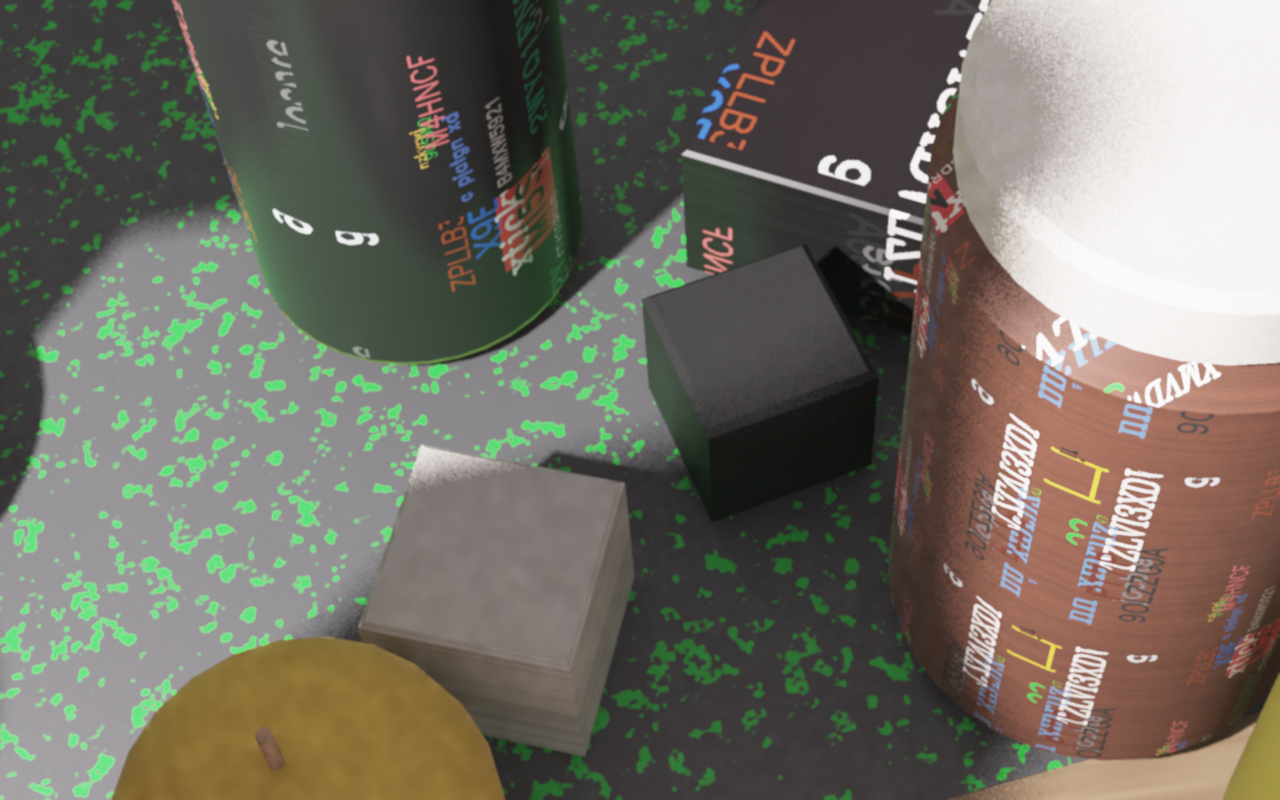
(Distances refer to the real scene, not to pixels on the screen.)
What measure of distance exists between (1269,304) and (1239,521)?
0.158 ft

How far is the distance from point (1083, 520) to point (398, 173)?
13.6cm

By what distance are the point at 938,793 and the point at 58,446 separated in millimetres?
181

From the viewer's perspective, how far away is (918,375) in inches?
12.86

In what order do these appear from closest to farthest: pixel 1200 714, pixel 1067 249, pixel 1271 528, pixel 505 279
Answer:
pixel 1067 249
pixel 1271 528
pixel 1200 714
pixel 505 279

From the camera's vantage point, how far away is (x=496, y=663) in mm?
357

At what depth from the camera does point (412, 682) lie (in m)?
0.34

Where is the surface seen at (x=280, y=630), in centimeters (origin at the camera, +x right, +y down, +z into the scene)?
(-6.6, 4.2, 39.9)

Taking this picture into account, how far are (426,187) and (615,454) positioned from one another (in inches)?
2.68

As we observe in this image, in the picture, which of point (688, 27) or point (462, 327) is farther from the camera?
point (688, 27)

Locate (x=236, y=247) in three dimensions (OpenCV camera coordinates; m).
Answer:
(-0.083, -0.031, 0.447)

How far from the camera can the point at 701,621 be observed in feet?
1.30

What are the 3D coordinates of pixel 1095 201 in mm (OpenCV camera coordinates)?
(57, -25, 272)

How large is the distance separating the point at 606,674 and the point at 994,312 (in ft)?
0.42

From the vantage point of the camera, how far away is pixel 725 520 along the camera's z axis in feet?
1.33

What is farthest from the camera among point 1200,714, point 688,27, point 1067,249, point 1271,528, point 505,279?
point 688,27

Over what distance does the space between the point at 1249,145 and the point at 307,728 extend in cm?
15.9

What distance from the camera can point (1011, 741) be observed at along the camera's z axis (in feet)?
1.25

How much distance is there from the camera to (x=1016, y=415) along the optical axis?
0.976 ft

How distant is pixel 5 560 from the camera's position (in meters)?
0.41

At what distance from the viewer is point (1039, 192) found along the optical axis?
10.75 inches

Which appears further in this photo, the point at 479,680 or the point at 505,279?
the point at 505,279

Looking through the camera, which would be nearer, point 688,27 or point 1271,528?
point 1271,528
